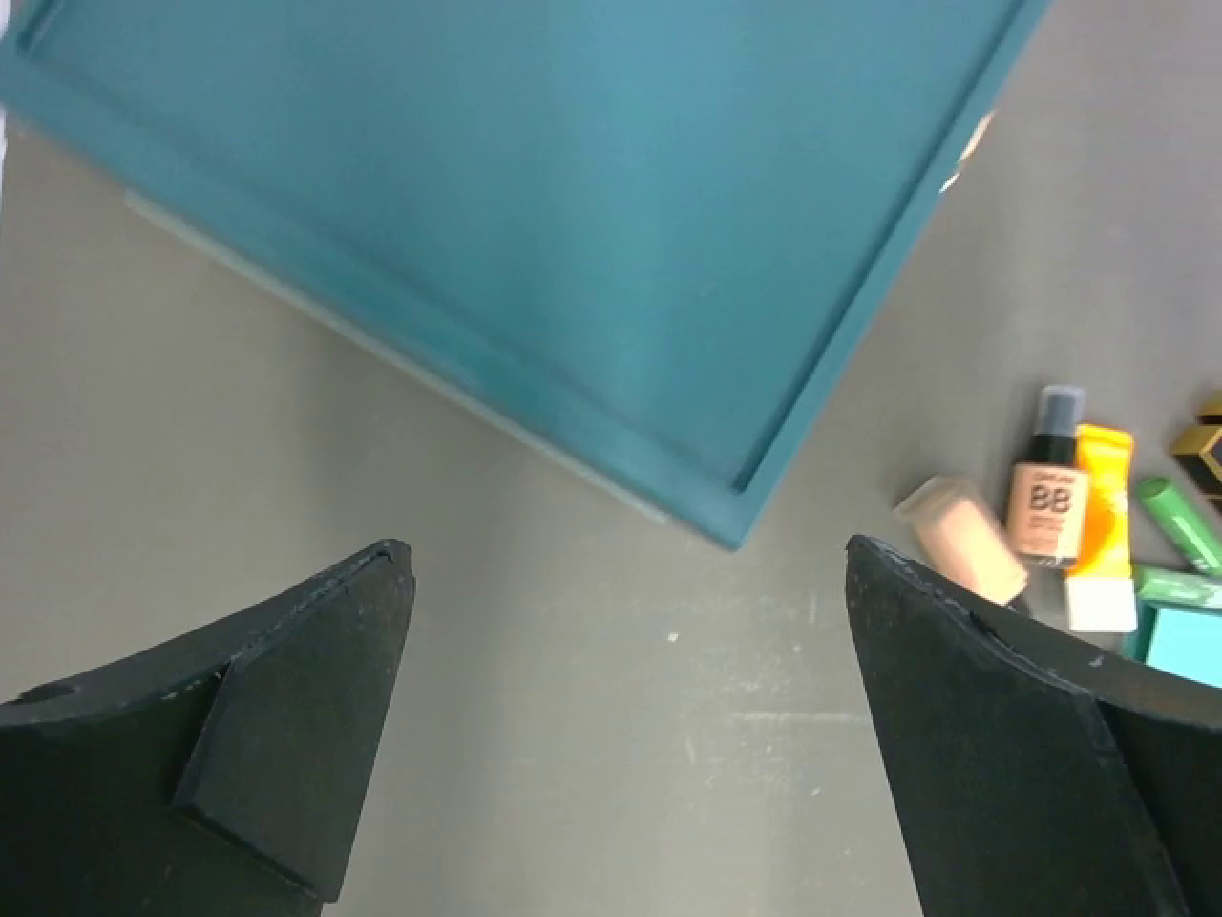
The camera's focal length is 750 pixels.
- In the picture, would the teal organizer at pixel <634, 218> be moved right or left to get to the tan bottle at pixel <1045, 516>? Answer in JSON.
- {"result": "right"}
- The teal organizer at pixel <634, 218> stays where it is. Does the tan bottle need to move up or down in the image to get there? Answer in JSON.
- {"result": "up"}
- What depth direction, closer to the camera or farther from it, takes the teal organizer at pixel <634, 218> to the tan bottle? Answer in JSON.
- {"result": "farther"}
